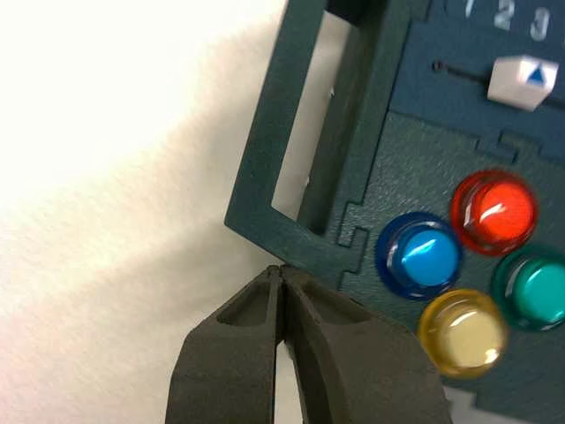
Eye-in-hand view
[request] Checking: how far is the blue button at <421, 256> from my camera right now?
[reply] Roughly 16.2 cm
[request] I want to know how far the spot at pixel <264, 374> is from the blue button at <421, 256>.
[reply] Roughly 11.0 cm
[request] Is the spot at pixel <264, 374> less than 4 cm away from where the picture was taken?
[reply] No
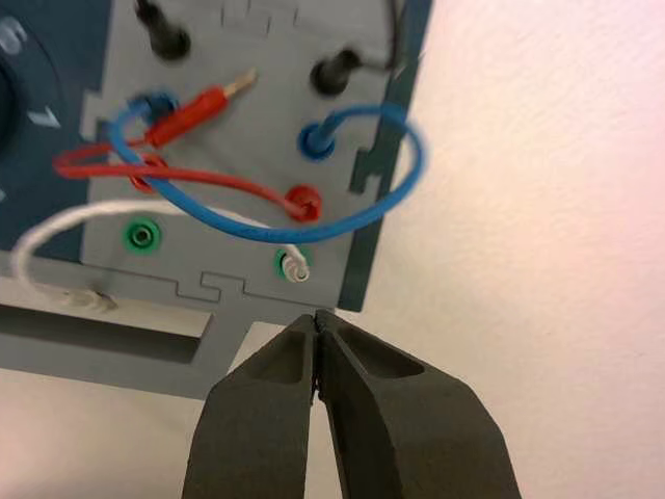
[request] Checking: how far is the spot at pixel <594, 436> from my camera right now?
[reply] Roughly 30.9 cm
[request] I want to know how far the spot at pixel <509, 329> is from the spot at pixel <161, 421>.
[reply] Roughly 22.4 cm
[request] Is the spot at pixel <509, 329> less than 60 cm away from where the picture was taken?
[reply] Yes
